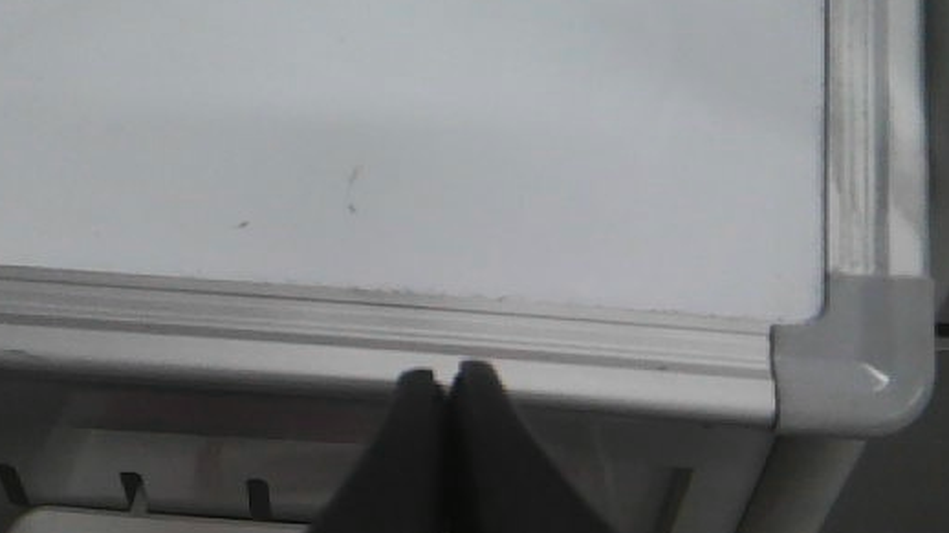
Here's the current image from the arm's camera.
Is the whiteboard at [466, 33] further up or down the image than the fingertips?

Up

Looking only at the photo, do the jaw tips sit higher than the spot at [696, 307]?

No

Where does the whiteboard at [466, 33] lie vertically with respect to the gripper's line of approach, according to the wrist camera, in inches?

Up by 1.3 in

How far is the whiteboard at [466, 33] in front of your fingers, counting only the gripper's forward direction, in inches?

3.8 in

